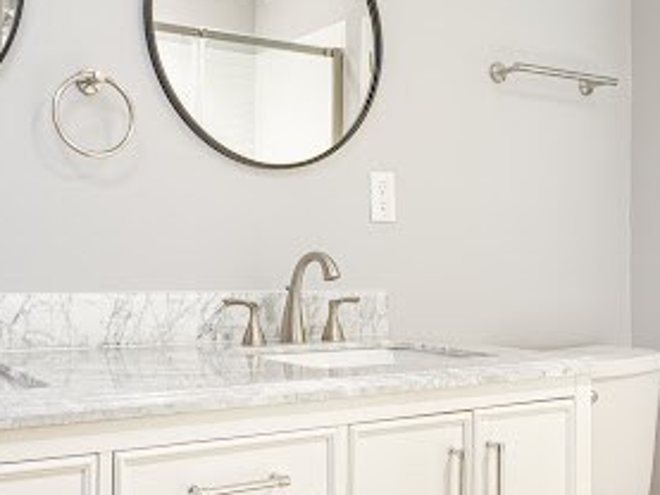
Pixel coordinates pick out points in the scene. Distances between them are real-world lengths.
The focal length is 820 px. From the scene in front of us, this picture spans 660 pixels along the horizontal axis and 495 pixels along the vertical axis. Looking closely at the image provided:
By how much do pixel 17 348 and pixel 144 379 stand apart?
45 centimetres

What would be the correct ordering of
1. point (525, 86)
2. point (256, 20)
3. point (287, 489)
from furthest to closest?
point (525, 86), point (256, 20), point (287, 489)

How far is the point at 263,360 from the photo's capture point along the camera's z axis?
1.49 metres

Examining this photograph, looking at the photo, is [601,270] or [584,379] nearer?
[584,379]

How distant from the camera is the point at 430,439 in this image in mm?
1353

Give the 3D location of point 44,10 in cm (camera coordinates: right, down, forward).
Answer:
(-56, -47, 155)

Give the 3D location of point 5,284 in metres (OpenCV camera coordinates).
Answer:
(-0.62, 0.07, 1.49)

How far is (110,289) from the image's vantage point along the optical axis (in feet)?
5.33

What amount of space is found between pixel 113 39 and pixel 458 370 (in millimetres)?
946

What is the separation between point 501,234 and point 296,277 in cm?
78

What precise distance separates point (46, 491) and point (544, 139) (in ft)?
6.21

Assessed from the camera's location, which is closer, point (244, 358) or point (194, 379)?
point (194, 379)

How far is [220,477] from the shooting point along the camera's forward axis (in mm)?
1109

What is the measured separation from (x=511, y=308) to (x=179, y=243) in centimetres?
105

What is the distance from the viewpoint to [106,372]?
125cm

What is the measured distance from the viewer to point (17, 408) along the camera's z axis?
0.93 meters

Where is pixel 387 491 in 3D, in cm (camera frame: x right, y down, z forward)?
(8, 38, 129)

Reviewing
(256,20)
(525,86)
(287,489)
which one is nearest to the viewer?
(287,489)

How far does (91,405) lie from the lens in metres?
0.97

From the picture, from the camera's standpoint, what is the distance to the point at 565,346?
2.51 m

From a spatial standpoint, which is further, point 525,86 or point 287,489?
point 525,86

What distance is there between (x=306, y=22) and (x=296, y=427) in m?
1.11

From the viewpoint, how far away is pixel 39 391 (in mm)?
1028
